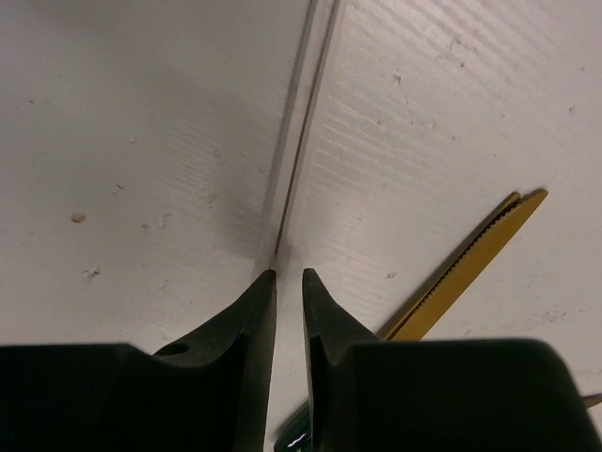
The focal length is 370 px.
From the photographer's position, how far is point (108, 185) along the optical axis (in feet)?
0.443

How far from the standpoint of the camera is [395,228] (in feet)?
0.499

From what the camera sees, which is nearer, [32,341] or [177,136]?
[177,136]

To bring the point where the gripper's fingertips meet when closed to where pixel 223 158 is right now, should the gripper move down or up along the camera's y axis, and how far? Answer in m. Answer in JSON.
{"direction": "up", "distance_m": 0.044}

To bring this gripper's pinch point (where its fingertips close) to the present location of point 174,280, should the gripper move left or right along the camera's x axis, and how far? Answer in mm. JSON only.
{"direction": "left", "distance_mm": 50}

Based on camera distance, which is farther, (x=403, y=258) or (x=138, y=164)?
(x=403, y=258)

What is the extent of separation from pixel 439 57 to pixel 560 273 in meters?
0.119

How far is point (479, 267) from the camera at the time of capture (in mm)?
162

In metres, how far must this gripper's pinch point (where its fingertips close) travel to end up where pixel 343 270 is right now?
0.027

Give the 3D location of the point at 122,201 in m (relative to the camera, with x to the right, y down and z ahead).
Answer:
(-0.068, -0.010, 0.139)

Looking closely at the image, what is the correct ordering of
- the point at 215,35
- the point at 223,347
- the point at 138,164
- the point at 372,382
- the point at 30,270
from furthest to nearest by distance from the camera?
the point at 30,270
the point at 138,164
the point at 215,35
the point at 223,347
the point at 372,382

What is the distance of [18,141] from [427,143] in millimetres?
142

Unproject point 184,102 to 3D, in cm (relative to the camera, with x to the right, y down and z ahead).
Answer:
(-3.9, -4.1, 12.1)

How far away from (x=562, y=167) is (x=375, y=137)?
0.076 m

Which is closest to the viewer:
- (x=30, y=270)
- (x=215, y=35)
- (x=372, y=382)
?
(x=372, y=382)

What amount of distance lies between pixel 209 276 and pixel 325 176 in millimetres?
67

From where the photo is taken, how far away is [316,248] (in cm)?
15.5

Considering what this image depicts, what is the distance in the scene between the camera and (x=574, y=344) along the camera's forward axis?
0.653 feet

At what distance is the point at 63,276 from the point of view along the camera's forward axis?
0.156 metres

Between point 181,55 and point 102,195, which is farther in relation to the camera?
point 102,195

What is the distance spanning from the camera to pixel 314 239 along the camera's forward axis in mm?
153

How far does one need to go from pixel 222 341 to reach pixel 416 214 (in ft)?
0.325

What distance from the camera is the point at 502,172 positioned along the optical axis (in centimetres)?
14.1

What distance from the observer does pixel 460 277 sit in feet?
0.540

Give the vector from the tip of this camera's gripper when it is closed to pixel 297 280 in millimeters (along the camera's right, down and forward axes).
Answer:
(3, 3, 15)

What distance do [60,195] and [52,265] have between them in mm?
35

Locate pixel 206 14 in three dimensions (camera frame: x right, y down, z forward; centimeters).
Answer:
(-2.8, -6.3, 10.8)
